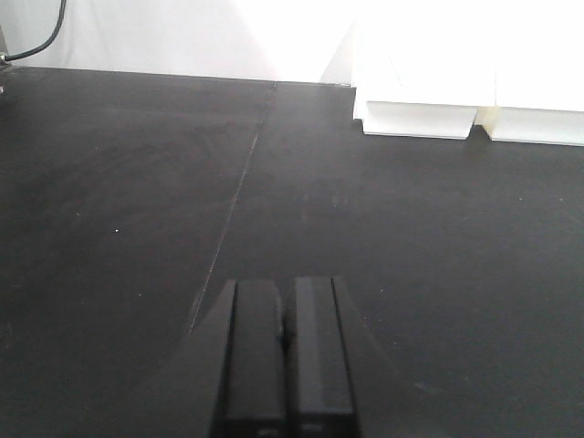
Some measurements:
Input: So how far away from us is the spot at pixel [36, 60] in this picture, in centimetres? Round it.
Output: 78 cm
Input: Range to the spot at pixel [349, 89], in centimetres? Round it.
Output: 73 cm
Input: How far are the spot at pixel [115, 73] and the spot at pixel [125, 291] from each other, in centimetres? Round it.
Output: 55 cm
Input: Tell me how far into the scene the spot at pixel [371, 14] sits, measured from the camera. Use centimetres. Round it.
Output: 70 cm
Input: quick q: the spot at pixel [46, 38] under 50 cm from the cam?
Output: No
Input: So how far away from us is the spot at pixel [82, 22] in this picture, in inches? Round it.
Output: 30 in
